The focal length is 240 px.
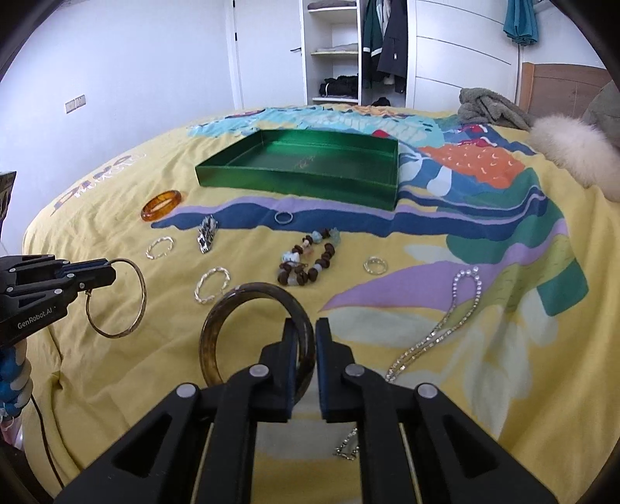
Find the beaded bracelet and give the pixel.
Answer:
[306,264]

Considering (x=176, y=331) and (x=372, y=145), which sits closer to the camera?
(x=176, y=331)

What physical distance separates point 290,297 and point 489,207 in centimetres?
29.0

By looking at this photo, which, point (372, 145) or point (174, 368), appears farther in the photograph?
point (372, 145)

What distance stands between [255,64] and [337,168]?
8.008ft

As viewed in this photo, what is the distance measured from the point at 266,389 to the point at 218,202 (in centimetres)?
28.7

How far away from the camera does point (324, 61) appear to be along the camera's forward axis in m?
1.411

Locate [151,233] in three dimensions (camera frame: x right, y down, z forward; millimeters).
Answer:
(-215, -38, 277)

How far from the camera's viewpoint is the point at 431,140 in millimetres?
488

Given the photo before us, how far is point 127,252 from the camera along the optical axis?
0.820ft

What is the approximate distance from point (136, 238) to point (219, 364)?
243 mm

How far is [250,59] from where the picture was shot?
5.796ft

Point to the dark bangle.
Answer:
[233, 322]

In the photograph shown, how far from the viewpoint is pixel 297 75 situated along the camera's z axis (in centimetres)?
176.5

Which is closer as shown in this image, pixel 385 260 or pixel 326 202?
pixel 385 260

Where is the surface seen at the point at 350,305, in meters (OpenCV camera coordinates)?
(0.033, 0.033, 0.174)

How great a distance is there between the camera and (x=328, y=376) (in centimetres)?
7.4

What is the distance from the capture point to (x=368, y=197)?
0.886 ft

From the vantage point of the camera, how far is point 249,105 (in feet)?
7.152

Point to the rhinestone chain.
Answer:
(446, 330)
